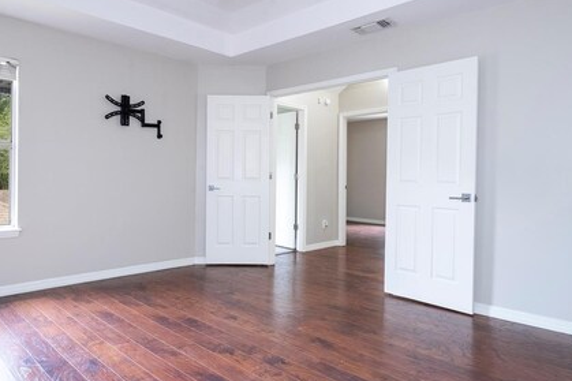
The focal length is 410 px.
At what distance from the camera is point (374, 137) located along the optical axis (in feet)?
33.2

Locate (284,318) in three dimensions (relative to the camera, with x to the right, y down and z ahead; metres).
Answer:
(-0.03, 0.99, 3.20)

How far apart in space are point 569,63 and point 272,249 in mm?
3384

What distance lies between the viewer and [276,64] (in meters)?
4.96

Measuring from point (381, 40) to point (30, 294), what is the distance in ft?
13.3

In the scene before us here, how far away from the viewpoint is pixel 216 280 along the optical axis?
424 cm

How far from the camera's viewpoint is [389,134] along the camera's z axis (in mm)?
3942

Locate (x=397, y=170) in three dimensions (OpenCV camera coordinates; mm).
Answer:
(1018, -196, 3912)

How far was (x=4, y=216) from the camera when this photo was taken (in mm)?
3438

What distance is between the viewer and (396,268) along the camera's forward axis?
392cm

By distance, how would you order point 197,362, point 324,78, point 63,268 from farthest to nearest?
1. point 324,78
2. point 63,268
3. point 197,362

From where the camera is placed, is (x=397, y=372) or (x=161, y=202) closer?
(x=397, y=372)

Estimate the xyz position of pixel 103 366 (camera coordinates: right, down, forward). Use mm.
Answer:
(-1056, 1011, 2259)

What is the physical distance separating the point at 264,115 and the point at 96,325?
304cm

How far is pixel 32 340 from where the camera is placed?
8.27 feet

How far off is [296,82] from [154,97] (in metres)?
1.66

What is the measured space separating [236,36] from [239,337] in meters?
3.24

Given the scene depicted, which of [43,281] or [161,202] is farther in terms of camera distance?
[161,202]

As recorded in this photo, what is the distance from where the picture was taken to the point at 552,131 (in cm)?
322

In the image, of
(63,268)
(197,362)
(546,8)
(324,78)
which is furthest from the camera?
(324,78)

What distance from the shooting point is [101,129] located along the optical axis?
4001 mm

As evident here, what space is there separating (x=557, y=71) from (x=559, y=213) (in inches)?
40.7

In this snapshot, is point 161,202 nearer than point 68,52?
No
